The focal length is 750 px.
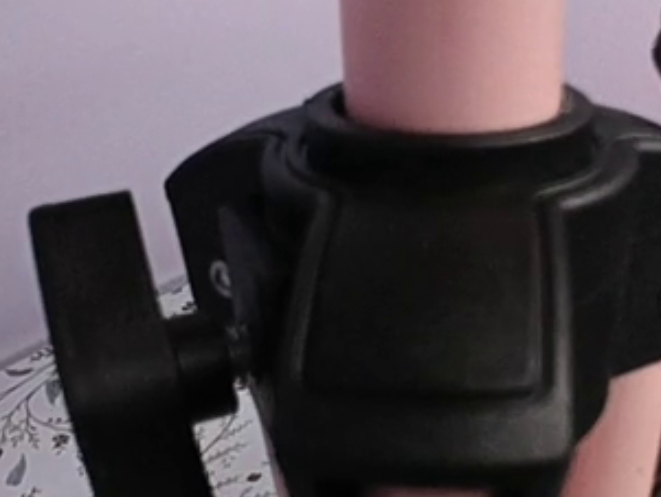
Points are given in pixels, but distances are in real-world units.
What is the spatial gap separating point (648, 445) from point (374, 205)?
0.055 metres

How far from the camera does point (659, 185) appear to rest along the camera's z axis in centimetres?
6.7

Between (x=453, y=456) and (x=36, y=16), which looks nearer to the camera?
(x=453, y=456)

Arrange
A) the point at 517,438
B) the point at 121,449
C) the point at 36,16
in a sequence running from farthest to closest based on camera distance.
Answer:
the point at 36,16, the point at 121,449, the point at 517,438

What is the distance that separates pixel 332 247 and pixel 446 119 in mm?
13

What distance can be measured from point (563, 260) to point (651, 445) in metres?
0.048

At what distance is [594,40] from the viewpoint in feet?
2.816

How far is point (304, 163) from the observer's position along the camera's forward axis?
0.203 feet

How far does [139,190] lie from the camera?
0.668 meters

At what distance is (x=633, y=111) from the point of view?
0.848 metres

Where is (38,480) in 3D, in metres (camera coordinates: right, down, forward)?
(-0.203, 0.153, 0.471)

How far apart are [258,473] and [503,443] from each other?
450mm

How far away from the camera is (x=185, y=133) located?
683 mm

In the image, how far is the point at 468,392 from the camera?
0.157 ft

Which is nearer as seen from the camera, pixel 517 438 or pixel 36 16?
pixel 517 438

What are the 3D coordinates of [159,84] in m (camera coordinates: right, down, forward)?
(-0.154, -0.146, 0.649)

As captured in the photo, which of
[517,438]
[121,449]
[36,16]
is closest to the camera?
[517,438]

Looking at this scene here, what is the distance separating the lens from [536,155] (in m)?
0.056

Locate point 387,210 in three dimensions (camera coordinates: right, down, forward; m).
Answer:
(0.004, -0.003, 0.056)

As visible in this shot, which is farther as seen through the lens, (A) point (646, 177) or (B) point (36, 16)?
(B) point (36, 16)

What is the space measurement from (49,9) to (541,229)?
587 millimetres

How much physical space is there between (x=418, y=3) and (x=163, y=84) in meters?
0.630

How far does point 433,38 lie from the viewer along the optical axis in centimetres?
5.4
